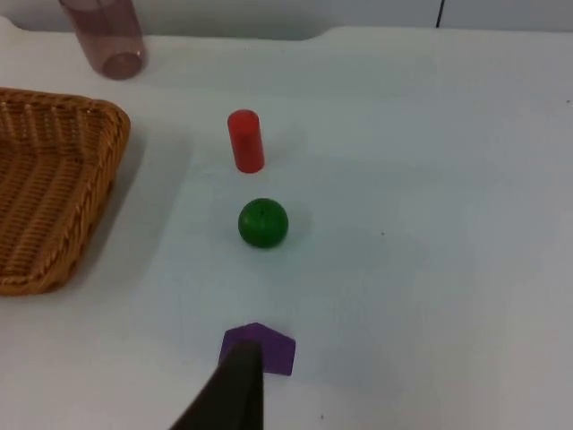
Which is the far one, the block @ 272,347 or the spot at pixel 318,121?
The spot at pixel 318,121.
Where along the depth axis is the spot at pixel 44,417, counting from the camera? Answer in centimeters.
41.6 centimeters.
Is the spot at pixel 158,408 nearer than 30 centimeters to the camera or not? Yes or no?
No.
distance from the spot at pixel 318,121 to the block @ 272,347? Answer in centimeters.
25.8 centimeters.
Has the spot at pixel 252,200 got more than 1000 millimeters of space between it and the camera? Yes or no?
No.
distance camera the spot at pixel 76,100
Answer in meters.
0.509 meters.
